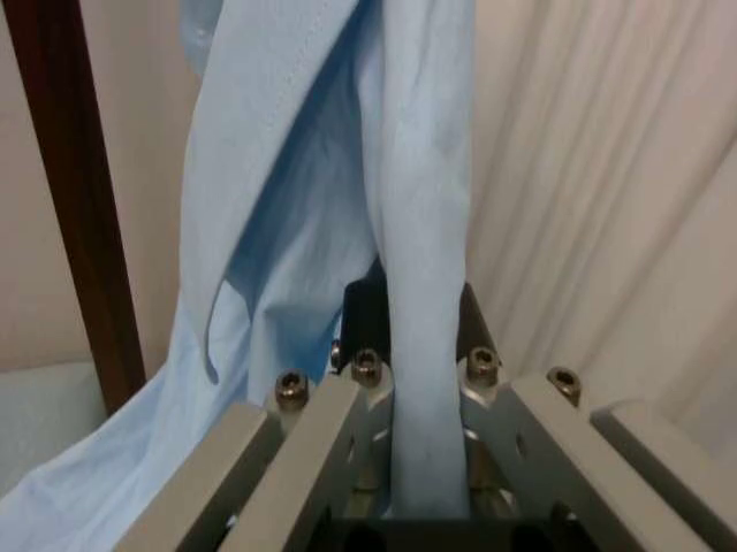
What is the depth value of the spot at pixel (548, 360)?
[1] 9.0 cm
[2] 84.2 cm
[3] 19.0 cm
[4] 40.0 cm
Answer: [4]
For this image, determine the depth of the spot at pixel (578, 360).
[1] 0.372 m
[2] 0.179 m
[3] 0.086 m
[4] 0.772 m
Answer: [1]
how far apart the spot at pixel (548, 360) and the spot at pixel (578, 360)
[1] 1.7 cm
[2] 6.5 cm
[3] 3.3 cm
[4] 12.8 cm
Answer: [3]
